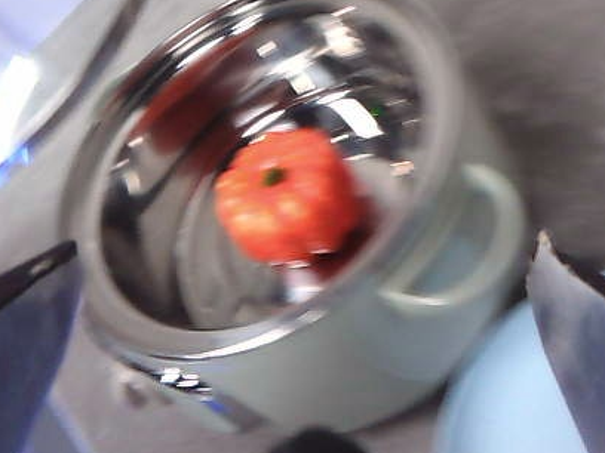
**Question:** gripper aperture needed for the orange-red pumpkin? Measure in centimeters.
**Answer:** 7.5

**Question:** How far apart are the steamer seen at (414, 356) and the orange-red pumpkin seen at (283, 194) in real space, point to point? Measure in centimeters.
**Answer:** 10.4

